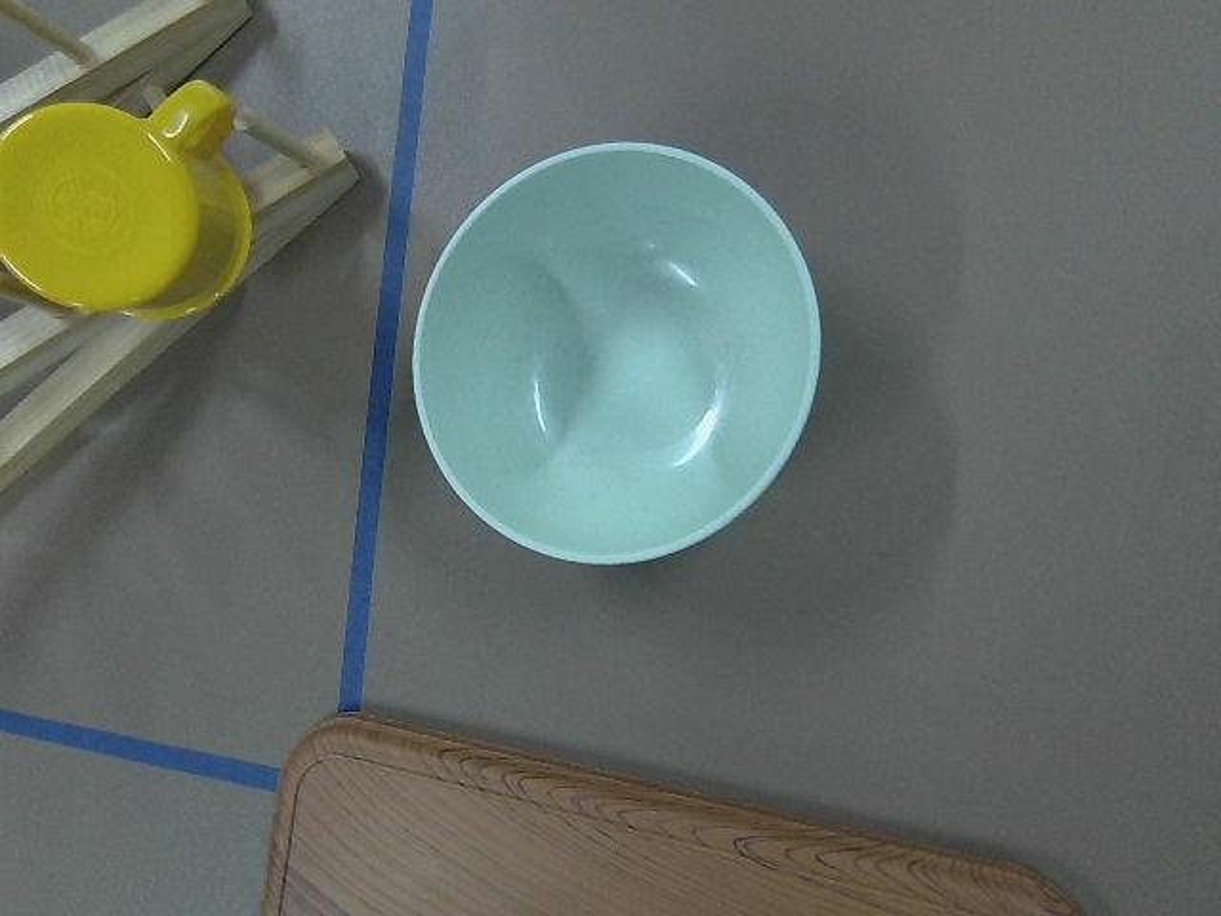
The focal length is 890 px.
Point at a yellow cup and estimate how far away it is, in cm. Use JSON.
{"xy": [115, 212], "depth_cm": 29.1}
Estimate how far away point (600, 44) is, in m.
0.352
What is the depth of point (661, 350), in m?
0.331
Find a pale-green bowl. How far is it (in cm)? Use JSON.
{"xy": [615, 352], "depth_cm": 33.5}
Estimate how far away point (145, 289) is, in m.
0.295
